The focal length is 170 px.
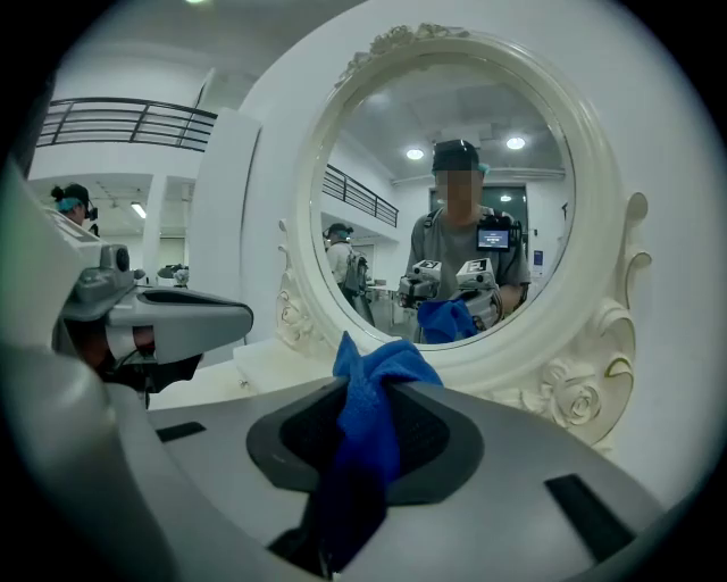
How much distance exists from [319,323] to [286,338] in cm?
15.9

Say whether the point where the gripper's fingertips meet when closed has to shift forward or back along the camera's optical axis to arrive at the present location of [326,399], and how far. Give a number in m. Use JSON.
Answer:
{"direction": "back", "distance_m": 0.029}

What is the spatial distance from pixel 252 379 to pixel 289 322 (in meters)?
0.140

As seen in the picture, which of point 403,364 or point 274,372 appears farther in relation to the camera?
point 274,372

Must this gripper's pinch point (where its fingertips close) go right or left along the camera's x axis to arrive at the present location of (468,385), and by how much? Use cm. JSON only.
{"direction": "right", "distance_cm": 11.9}

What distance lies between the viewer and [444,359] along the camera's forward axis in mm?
182

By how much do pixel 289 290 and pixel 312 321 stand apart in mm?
98

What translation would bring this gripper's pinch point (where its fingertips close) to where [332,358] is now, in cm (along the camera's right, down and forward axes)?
(-6.1, 7.5, 20.2)

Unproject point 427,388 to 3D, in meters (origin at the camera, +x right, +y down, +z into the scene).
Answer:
(0.034, 0.055, 0.086)

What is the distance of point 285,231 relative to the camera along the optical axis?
0.358 m

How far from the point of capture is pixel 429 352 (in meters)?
0.205

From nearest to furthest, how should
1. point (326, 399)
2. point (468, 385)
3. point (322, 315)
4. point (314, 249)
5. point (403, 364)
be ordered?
point (326, 399)
point (403, 364)
point (468, 385)
point (322, 315)
point (314, 249)

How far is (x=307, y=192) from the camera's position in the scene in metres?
0.332

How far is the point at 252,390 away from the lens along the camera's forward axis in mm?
297

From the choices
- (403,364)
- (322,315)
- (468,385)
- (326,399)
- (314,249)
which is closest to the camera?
(326,399)

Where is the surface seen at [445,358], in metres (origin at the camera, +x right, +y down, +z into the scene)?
(0.091, 0.079, 0.183)

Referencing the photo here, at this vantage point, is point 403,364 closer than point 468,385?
Yes

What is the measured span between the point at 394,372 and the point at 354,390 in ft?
0.088

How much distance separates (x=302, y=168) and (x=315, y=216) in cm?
11.9

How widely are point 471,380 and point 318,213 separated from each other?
395mm

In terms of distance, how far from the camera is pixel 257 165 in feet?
1.835

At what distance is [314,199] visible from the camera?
0.340 metres

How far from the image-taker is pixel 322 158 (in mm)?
324

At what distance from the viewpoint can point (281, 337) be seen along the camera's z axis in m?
0.409

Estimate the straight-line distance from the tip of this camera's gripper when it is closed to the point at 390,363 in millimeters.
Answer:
22

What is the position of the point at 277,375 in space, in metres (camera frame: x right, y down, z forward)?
(-0.172, 0.161, 0.286)
